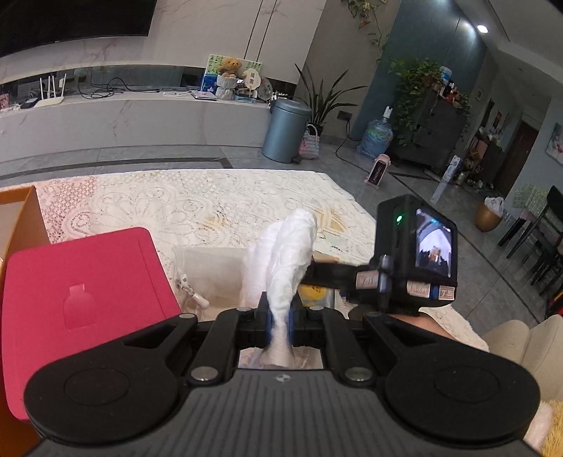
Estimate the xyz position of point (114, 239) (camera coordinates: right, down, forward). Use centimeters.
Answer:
(-11.0, 0.3, 14.9)

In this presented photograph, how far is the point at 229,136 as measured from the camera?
65.21 inches

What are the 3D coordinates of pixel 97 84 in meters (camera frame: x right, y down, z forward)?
(-1.190, -0.977, 1.178)

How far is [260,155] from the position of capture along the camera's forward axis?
1.713m

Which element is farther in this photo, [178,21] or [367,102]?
[367,102]

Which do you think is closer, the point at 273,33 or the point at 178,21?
the point at 178,21

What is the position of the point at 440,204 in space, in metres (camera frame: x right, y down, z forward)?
(1.491, -0.290, 2.155)

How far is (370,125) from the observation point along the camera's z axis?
93.18 inches

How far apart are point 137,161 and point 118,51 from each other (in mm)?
796

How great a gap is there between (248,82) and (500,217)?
245.6 cm

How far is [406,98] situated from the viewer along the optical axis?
86.95 inches

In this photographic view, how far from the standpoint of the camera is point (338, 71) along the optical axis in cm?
190.1

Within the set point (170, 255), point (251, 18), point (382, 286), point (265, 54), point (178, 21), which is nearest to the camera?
point (382, 286)

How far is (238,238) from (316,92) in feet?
6.571

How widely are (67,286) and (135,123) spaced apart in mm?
1558

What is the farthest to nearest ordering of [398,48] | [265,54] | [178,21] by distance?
[398,48] > [265,54] > [178,21]

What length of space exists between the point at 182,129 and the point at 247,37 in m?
0.798

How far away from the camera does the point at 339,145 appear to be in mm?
2470

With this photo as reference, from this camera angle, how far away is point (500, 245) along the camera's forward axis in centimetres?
196.3

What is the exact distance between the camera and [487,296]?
1222 mm

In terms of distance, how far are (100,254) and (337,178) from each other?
1.772 m

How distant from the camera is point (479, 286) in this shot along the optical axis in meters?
1.281

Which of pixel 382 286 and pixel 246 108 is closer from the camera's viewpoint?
pixel 382 286
